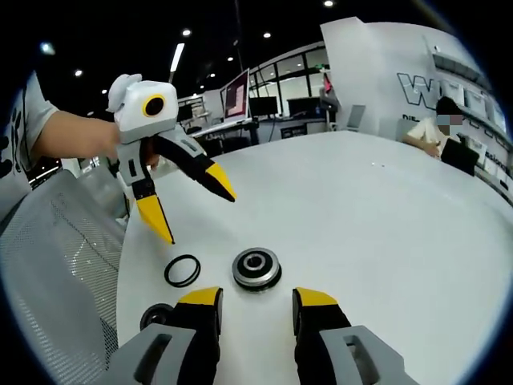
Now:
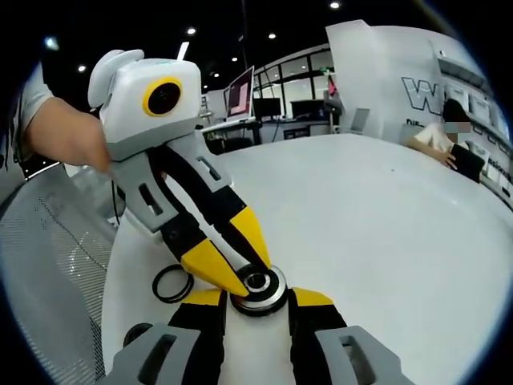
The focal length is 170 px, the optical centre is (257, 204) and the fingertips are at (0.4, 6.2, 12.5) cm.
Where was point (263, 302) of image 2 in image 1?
[260, 278]
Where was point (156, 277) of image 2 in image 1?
[168, 266]
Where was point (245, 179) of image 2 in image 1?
[244, 177]
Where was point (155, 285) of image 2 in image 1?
[167, 273]
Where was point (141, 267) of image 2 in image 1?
[153, 257]
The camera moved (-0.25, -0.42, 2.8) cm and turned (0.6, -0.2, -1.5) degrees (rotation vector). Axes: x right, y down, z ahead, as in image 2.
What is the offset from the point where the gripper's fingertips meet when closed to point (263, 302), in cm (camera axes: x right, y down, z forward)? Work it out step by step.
Same point in image 1: (260, 278)
Lens distortion: too large to triangulate
Depth by eye ≈ 9.9 cm
Right of the camera ≈ 0.4 cm
Down from the camera ≈ 6.5 cm
Offset = (right, down, depth) - fingertips = (0.4, 6.5, 9.9) - (0.4, 6.2, 12.5) = (0.0, 0.3, -2.6) cm
Between the fingers? maybe
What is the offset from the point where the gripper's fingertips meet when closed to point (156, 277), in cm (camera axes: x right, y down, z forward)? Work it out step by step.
Same point in image 1: (168, 266)
Lens distortion: too large to triangulate
Depth by eye ≈ 13.9 cm
Right of the camera ≈ -10.3 cm
Down from the camera ≈ 7.4 cm
Offset = (right, down, depth) - fingertips = (-10.3, 7.4, 13.9) - (0.4, 6.2, 12.5) = (-10.7, 1.2, 1.4) cm
Between the fingers? no
